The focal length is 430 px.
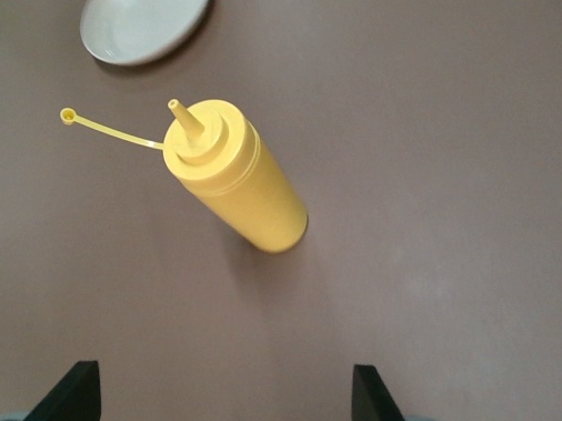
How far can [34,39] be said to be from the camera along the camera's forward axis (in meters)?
0.653

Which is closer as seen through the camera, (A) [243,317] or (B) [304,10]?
(A) [243,317]

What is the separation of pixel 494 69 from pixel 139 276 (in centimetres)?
41.1

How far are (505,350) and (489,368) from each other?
1.9cm

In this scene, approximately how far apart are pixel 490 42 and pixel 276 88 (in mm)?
219

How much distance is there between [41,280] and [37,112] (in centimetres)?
25.4

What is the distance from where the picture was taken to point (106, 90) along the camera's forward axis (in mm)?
565

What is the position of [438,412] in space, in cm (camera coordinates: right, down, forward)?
(12.1, 15.6, 33.3)

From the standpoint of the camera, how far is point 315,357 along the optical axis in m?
0.372

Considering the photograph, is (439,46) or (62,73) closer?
(439,46)

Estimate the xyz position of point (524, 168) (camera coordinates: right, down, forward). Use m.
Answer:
(0.210, -0.036, 0.380)

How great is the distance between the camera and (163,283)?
0.438 meters

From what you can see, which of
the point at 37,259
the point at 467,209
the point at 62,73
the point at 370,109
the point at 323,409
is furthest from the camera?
the point at 62,73

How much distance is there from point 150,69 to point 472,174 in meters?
0.408

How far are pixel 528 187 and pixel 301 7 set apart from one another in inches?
12.76

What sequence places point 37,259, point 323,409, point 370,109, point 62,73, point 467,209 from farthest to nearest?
point 62,73 > point 37,259 > point 370,109 > point 467,209 > point 323,409

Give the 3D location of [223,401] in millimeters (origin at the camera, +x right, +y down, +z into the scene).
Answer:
(-52, 172, 379)

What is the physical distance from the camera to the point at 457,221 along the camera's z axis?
380mm

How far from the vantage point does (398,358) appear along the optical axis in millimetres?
354

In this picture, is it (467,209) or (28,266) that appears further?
(28,266)

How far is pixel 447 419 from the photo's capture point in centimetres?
33.0

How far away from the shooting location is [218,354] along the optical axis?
39.6 centimetres

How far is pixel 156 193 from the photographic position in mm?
482
